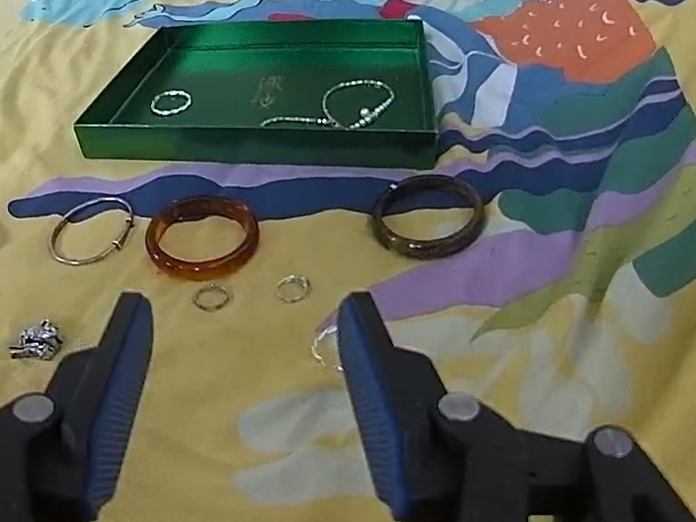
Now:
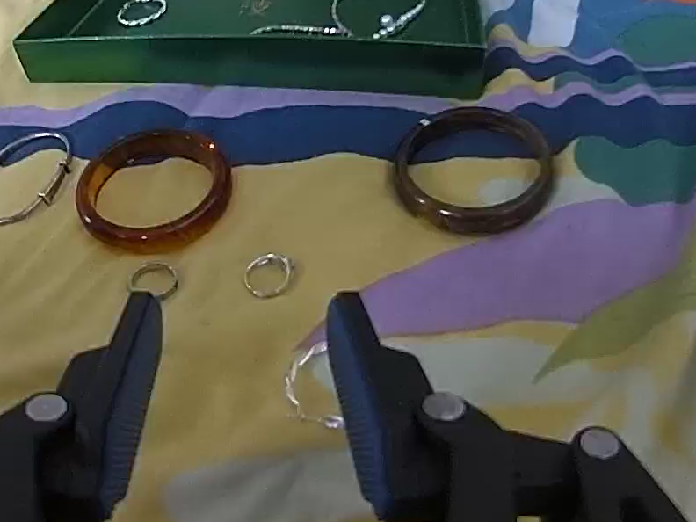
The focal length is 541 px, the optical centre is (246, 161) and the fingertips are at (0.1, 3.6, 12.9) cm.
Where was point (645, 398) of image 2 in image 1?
[544, 348]
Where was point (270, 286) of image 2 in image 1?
[294, 295]
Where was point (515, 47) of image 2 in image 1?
[460, 129]
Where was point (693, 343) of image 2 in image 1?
[580, 314]
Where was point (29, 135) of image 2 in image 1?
[93, 199]
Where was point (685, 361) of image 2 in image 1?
[575, 325]
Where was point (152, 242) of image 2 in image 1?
[205, 272]
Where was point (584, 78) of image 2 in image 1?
[510, 149]
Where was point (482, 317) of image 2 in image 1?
[435, 305]
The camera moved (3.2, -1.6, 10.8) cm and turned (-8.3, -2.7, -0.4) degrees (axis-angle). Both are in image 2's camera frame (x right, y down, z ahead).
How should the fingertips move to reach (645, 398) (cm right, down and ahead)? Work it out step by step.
Same point in image 1: (544, 348)
Lens distortion: too large to triangulate
Depth: about 12.6 cm
Right of the camera: about 12.8 cm
Down from the camera: about 7.6 cm
Offset = (right, down, depth) - fingertips = (12.8, 7.6, 12.6) - (0.1, 3.6, 12.9) = (12.7, 4.0, -0.3) cm
Would closing now pinch that exact spot? no
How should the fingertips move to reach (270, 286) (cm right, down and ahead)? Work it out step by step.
Same point in image 1: (294, 295)
Lens distortion: small
Corrected for the turn = (294, 295) rotated by (8.3, 2.7, 0.4) degrees = (318, 215)
Shift in y = 215 - 286 = -71 px
Pixels from centre = 215 - 161 = 54 px
Depth = (focal length * move down - pixels from centre * move ahead) / shift = (541 * (-1.6) - 54 * 10.8) / (-71) = (-865.6 - 583.2) / (-71) = -1448.8 / (-71) = 20.4 cm
Right of the camera = (x - centre x) * depth / focal length = (270 - 246) * 20.4 / 541 = 0.9 cm
Down from the camera = (y - centre y) * depth / focal length = (286 - 161) * 20.4 / 541 = 4.7 cm
Offset = (right, down, depth) - fingertips = (0.9, 4.7, 20.4) - (0.1, 3.6, 12.9) = (0.8, 1.1, 7.5) cm
Would closing now pinch that exact spot? no
